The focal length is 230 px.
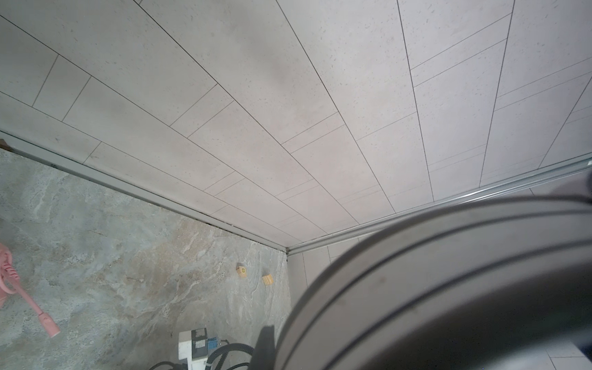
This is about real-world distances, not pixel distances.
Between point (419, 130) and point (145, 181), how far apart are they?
24.59 inches

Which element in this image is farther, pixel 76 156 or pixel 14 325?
pixel 76 156

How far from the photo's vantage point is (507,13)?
352 millimetres

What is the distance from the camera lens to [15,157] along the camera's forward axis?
34.5 cm

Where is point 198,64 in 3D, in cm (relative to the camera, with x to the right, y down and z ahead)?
(-14.4, -16.3, 33.6)

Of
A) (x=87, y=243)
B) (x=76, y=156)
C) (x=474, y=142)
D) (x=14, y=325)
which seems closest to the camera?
(x=14, y=325)

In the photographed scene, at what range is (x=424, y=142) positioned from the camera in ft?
1.808

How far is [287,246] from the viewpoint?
102.0 cm

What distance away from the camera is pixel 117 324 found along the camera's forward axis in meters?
0.377

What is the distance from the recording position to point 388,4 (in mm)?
318

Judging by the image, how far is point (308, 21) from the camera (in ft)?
1.041

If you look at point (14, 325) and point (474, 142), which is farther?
point (474, 142)

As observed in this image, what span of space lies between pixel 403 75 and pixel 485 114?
8.89 inches

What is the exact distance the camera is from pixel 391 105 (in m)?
0.452

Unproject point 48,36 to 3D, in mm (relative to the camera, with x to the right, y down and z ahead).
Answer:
(-311, -175, 276)

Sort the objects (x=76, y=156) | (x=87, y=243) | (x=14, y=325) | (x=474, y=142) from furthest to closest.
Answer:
(x=474, y=142)
(x=76, y=156)
(x=87, y=243)
(x=14, y=325)

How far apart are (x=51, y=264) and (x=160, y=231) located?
0.666 feet

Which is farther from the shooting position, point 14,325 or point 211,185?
point 211,185

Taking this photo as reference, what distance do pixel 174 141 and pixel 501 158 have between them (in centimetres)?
78.7

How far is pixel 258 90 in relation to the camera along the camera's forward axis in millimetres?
385

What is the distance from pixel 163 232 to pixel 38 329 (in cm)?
25.9

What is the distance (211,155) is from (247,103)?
0.501 ft

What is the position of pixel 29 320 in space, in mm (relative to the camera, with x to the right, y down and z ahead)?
(-395, 186, 287)
